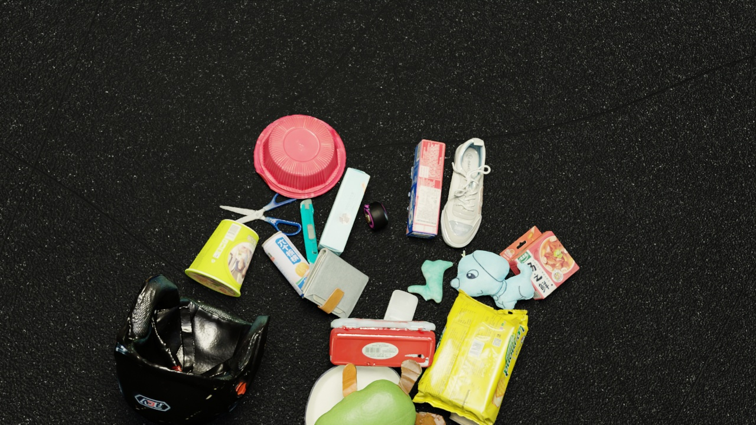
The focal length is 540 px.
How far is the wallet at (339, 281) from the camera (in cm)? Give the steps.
Edges: (310, 269), (358, 300)
Real span ≈ 11.2 cm
Apparent span = √((358 − 310)² + (300 − 269)²) = 57 px
Depth = focal length × real span / apparent span = 540 × 11.2 / 57 = 106.1 cm
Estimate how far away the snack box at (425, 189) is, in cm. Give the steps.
Edges: (430, 140), (421, 237)
Real span ≈ 21.0 cm
Apparent span = √((430 − 421)² + (237 − 140)²) = 97 px
Depth = focal length × real span / apparent span = 540 × 21.0 / 97 = 116.9 cm
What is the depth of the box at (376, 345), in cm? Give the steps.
Edges: (329, 341), (435, 345)
Real span ≈ 20.5 cm
Apparent span = √((435 − 329)² + (345 − 341)²) = 106 px
Depth = focal length × real span / apparent span = 540 × 20.5 / 106 = 104.4 cm
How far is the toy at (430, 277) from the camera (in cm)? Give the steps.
Edges: (439, 259), (426, 300)
Real span ≈ 9.0 cm
Apparent span = √((439 − 426)² + (300 − 259)²) = 43 px
Depth = focal length × real span / apparent span = 540 × 9.0 / 43 = 113.0 cm
